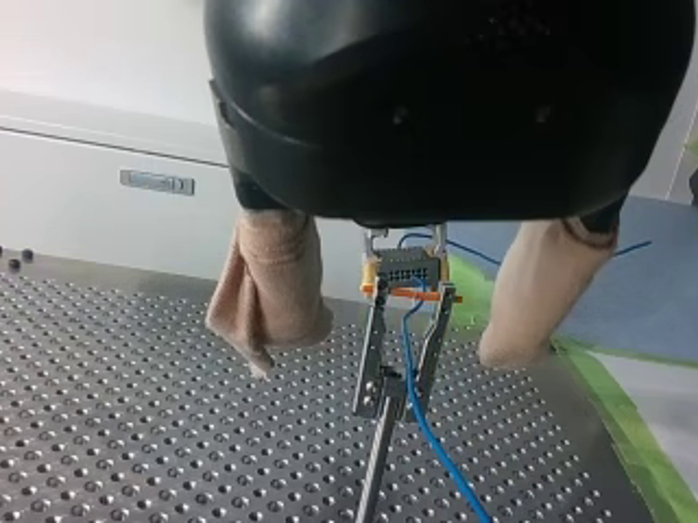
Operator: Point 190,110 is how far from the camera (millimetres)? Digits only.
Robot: 1278
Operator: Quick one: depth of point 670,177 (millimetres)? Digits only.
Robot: 1366
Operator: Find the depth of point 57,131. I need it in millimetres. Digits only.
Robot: 1076
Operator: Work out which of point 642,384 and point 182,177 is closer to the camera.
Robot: point 642,384
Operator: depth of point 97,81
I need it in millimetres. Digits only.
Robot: 1254
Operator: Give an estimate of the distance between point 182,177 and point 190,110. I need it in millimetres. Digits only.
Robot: 240
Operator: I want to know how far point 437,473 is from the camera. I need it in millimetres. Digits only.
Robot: 432
